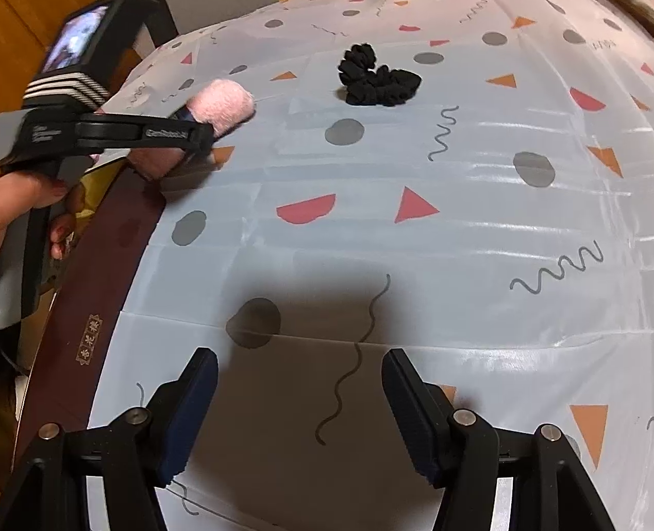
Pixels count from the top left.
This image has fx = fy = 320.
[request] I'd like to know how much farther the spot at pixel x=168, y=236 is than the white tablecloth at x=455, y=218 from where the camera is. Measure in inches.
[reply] 2.0 inches
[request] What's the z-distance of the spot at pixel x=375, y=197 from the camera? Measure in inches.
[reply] 7.4 inches
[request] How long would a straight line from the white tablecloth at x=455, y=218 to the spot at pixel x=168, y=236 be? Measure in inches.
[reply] 7.8 inches
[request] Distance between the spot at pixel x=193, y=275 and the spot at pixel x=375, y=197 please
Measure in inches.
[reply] 4.9 inches
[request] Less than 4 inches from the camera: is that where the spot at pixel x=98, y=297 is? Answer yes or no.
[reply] no
